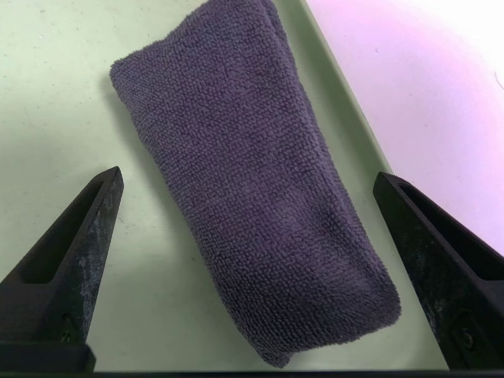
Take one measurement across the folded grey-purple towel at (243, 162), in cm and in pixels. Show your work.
True span ≈ 11.2 cm
Edge pixels: (183, 20), (322, 346)
Apparent span = sqrt((322 - 183)^2 + (346 - 20)^2) = 354 px
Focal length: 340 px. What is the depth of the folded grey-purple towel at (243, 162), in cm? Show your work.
Distance from the camera = focal length * true span / apparent span = 340 * 11.2 / 354 = 10.8 cm
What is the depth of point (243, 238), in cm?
10.1
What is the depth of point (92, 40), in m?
0.147
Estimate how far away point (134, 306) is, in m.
0.131
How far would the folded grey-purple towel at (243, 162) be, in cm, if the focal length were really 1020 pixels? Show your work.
Distance from the camera = focal length * true span / apparent span = 1020 * 11.2 / 354 = 32.3 cm
